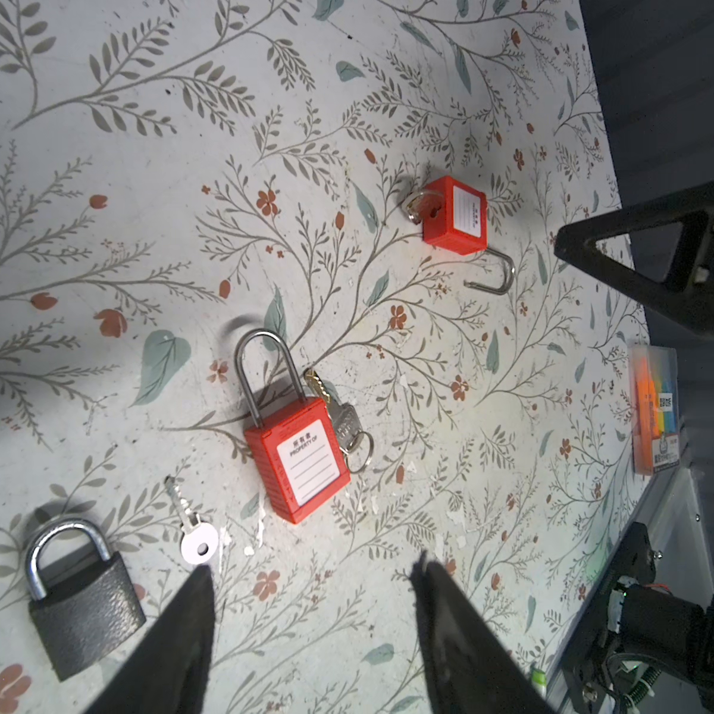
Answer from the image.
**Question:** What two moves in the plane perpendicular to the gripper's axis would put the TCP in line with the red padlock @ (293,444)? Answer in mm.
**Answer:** 8 mm left; 32 mm down

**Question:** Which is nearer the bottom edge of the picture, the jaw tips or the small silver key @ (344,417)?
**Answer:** The jaw tips

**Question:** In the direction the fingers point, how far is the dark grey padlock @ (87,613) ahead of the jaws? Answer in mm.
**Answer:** 32 mm

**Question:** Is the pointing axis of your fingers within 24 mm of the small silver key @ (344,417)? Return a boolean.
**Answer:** False

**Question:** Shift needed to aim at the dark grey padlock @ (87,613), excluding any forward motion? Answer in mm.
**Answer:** 83 mm left; 57 mm down

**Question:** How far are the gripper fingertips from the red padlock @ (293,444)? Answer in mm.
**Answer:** 98 mm

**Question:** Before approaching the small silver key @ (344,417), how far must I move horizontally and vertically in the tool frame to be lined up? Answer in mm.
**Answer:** 20 mm right; 46 mm down

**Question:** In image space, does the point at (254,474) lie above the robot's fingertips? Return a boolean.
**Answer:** True

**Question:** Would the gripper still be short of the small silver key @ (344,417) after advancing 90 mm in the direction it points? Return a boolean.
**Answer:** True

